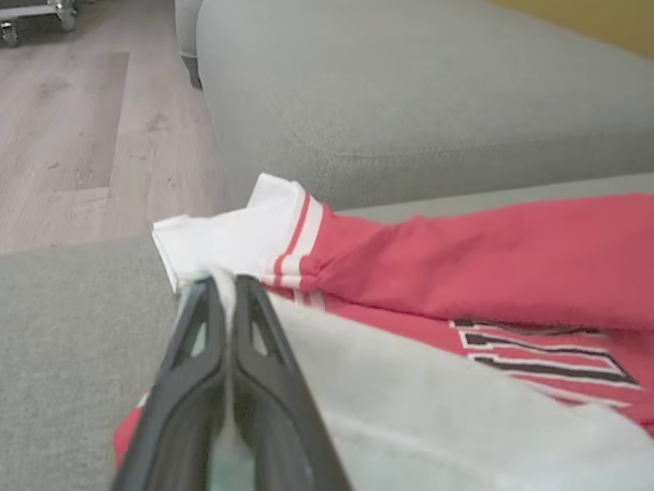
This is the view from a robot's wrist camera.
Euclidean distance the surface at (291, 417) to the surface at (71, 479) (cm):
14.5
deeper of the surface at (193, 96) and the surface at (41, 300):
surface at (193, 96)
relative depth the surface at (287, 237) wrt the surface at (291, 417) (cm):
21.8
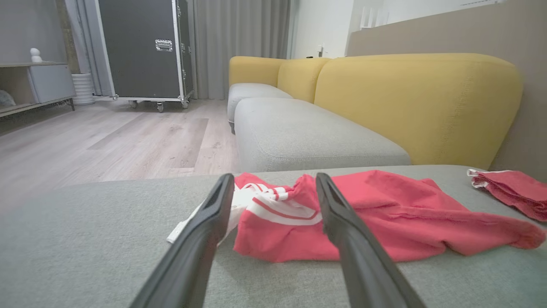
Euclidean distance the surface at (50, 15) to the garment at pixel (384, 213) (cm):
368.5
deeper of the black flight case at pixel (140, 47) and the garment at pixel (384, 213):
black flight case
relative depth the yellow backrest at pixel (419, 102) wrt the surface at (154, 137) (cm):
-86.4
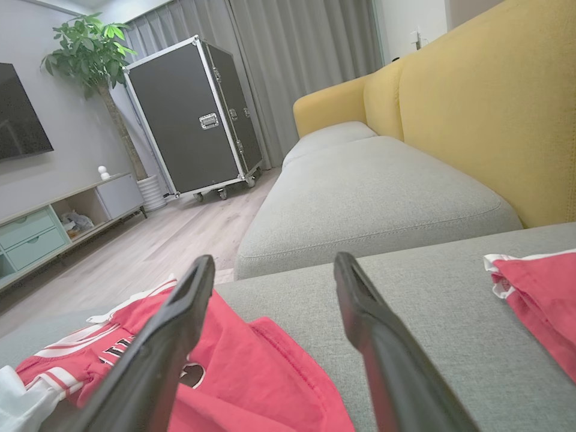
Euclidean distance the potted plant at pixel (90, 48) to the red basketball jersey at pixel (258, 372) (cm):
347.8
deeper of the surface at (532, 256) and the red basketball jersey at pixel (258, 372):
surface at (532, 256)
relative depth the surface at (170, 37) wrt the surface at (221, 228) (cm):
140.9
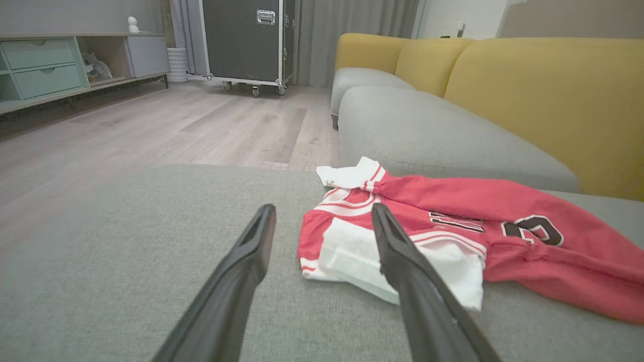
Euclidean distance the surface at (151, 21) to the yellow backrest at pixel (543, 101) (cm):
343.9
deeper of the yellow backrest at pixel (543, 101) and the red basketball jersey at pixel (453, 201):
yellow backrest
